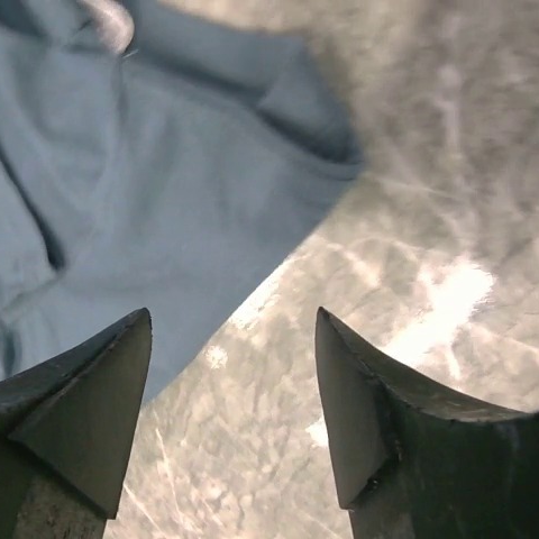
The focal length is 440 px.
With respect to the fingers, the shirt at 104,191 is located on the left.
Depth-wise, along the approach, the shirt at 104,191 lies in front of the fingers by 3.3 inches.
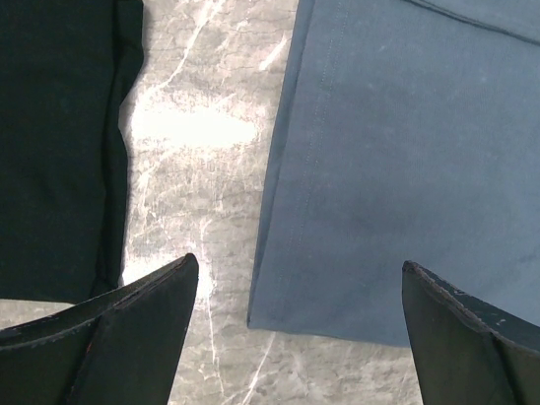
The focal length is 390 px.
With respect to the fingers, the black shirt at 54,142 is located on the left.
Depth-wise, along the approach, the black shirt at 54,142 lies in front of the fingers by 3.3 inches.
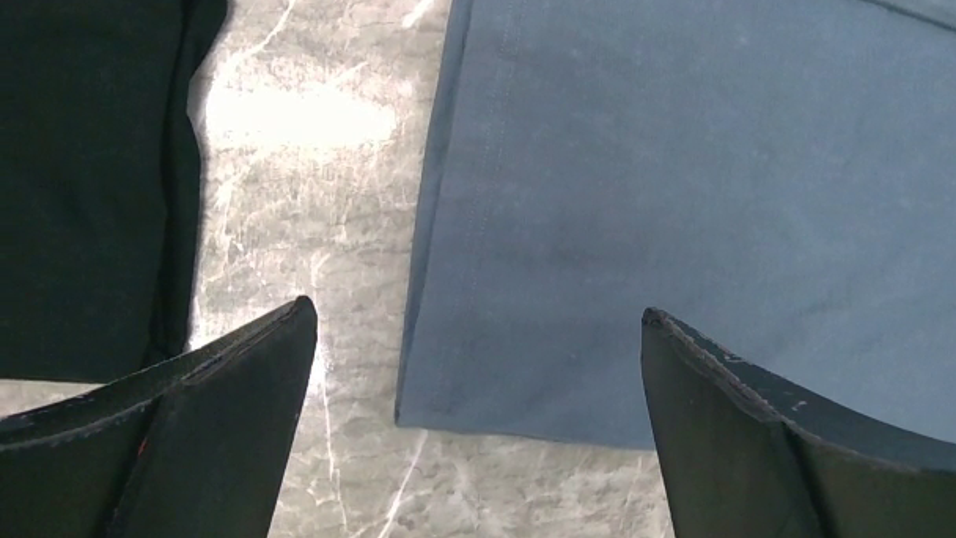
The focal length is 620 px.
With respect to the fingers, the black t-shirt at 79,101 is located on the left.
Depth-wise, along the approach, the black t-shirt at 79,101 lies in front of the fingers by 3.8 inches.
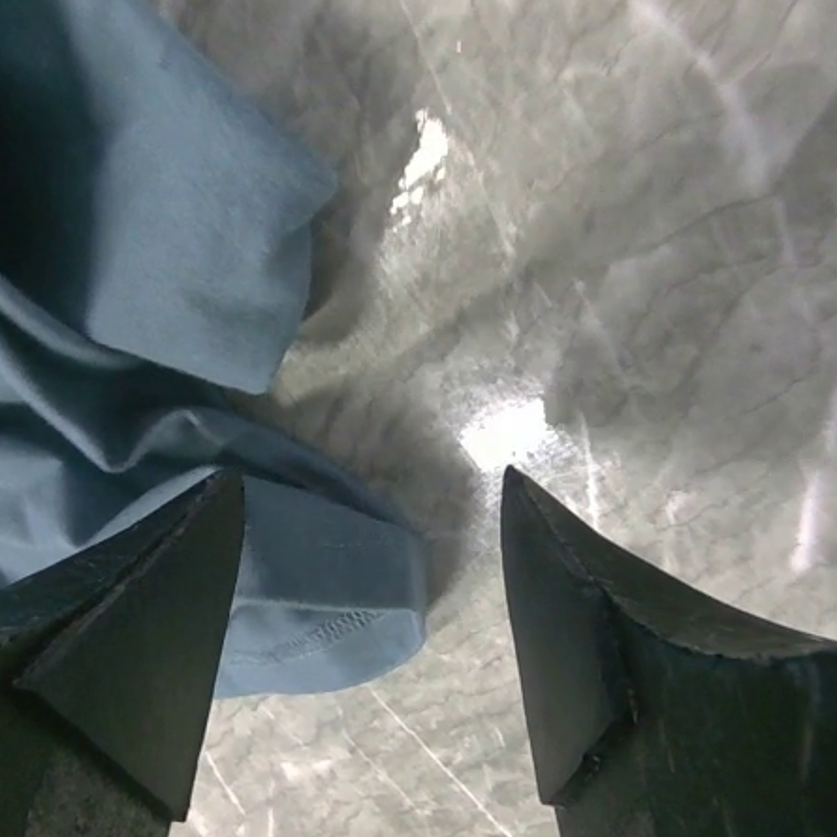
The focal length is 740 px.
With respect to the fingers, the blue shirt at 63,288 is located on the left.
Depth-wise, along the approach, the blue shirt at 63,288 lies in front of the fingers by 1.5 inches.
